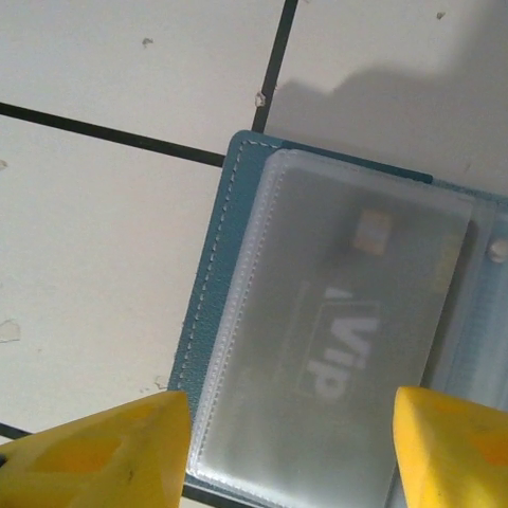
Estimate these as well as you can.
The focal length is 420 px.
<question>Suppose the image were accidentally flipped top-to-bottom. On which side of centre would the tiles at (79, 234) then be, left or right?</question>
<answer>left</answer>
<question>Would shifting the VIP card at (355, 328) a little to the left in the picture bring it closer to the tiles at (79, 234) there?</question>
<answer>yes</answer>
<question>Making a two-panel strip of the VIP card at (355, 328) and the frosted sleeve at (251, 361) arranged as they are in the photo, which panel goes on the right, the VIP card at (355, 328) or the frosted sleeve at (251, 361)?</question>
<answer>the VIP card</answer>
